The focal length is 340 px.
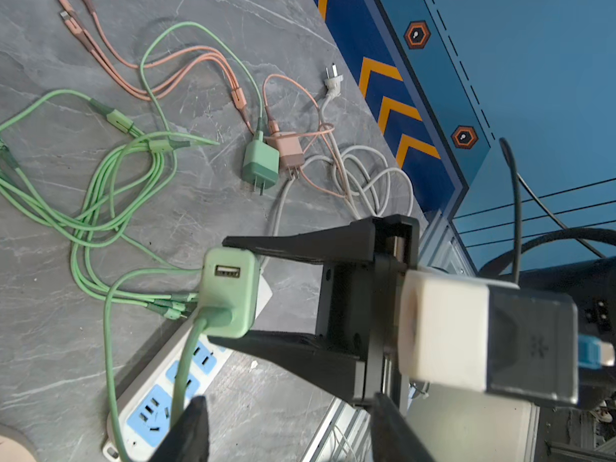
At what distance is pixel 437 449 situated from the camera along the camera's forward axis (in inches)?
23.35

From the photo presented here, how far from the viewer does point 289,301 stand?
1.439ft

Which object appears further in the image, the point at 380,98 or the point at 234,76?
the point at 380,98

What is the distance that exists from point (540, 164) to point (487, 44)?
21.6 centimetres

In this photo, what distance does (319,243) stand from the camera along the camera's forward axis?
0.178 meters

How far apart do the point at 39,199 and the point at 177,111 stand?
17.0 cm

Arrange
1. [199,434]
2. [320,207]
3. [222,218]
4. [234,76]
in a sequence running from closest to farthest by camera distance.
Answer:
[199,434]
[222,218]
[234,76]
[320,207]

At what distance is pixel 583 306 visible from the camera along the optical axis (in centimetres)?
16.6

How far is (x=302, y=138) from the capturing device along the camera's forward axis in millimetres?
510

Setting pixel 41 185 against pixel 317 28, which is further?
pixel 317 28

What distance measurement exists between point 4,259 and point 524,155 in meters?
0.740

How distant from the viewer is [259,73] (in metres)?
0.475

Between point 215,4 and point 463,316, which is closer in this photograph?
point 463,316

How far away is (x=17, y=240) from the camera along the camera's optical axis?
26.4 centimetres

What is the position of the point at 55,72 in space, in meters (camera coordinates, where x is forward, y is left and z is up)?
(0.302, 0.238, 0.140)

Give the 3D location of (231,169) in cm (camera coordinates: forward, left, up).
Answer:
(41.5, 9.7, 7.2)

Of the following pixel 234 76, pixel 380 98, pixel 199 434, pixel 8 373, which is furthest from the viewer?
pixel 380 98

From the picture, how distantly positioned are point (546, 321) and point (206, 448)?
0.103 metres

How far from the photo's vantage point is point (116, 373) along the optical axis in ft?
0.969

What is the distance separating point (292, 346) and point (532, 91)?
60.5 centimetres

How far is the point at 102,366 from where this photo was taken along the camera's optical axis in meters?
0.289

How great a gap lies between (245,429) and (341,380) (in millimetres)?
252

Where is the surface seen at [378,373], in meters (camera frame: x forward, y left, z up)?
(0.173, -0.035, -0.066)
